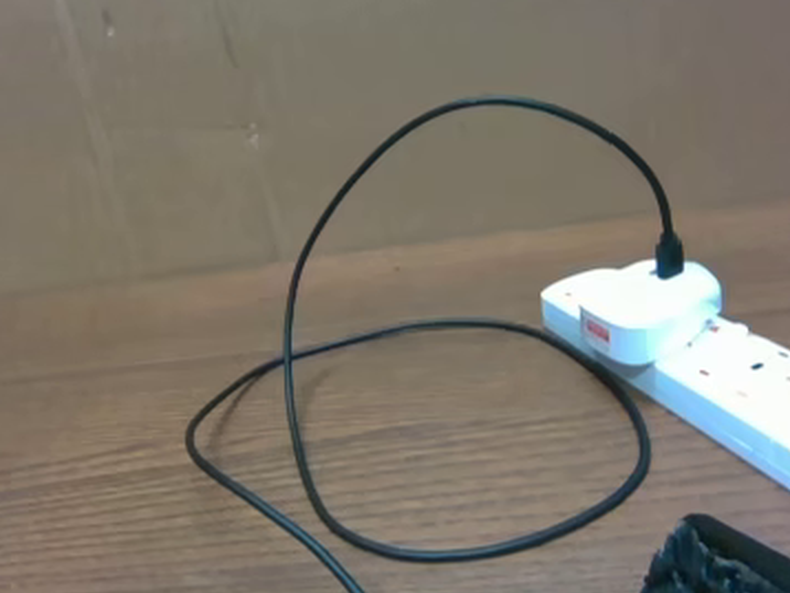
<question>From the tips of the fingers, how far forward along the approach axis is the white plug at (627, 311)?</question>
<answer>262 mm</answer>
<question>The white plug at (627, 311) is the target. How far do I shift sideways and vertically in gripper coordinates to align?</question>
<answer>Right by 157 mm / down by 96 mm</answer>
